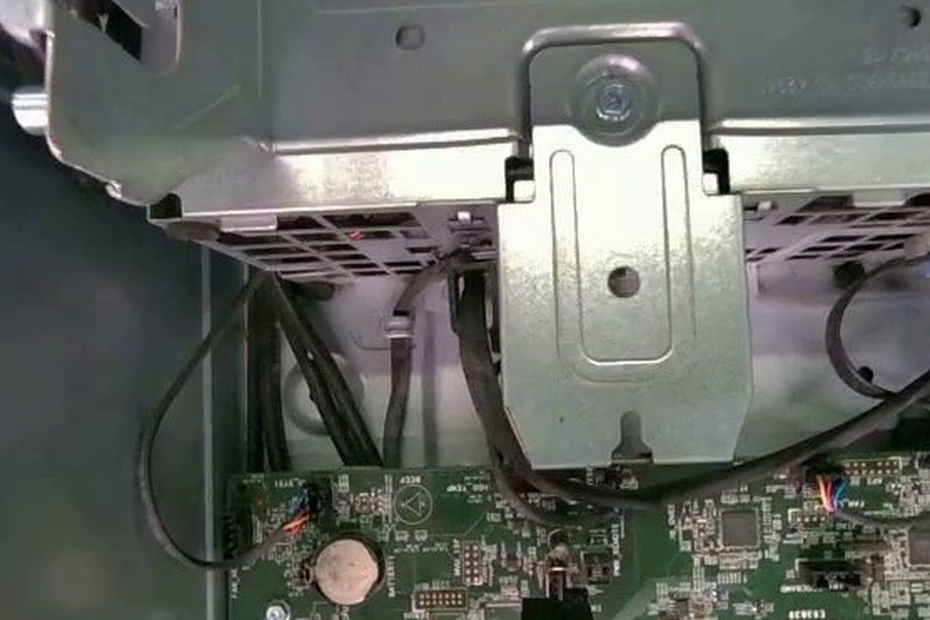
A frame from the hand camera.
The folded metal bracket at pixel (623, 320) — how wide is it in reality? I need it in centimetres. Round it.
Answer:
Around 5 cm across.
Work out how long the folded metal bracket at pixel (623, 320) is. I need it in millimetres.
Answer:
Around 82 mm long.
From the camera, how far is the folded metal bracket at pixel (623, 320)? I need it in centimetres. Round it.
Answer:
Somewhere near 13 cm.
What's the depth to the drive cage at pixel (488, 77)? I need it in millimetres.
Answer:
132 mm from the camera.
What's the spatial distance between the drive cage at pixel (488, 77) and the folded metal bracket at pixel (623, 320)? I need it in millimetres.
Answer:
That's roughly 55 mm.
